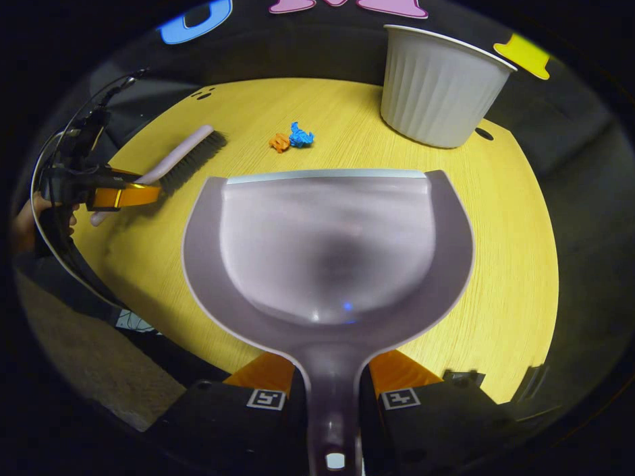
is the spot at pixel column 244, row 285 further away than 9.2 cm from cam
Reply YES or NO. YES
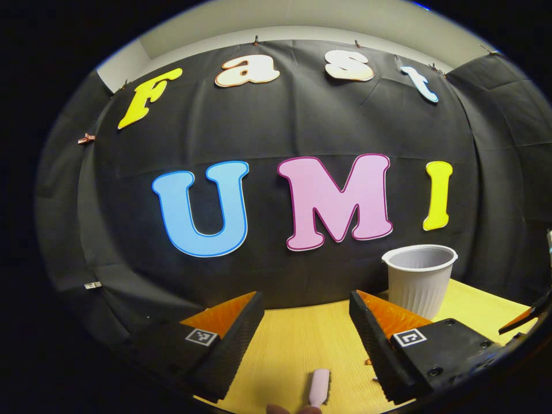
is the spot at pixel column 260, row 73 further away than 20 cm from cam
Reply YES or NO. YES
